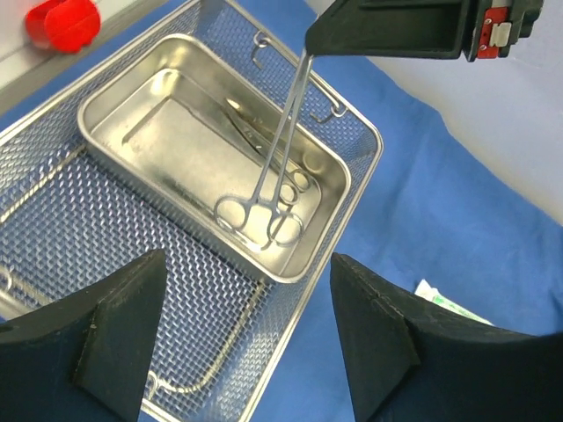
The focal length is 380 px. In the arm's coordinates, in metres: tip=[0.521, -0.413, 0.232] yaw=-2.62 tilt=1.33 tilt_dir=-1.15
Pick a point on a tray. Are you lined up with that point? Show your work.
Tray: at (29, 223)
Spot straight below the gripper: (154, 328)
Gap right in the image ≈ -0.107 m
Gap up in the image ≈ 0.072 m
Image right, in the arm's axes = (cos(yaw), sin(yaw)) = (cos(-2.62), sin(-2.62)) = (-0.867, -0.498)
Image up, in the arm's axes = (-sin(yaw), cos(yaw)) = (0.498, -0.867)
Move = gap right × image right + gap up × image up = -0.107 × (-0.867, -0.498) + 0.072 × (0.498, -0.867) = (0.129, -0.009) m
Goal = tip + move = (0.521, -0.413) + (0.129, -0.009) = (0.650, -0.422) m
Distance to move = √(0.129² + (-0.009)²) = 0.129 m
Lined up (within 0.02 m)? 0.129 ≥ 0.02, so no
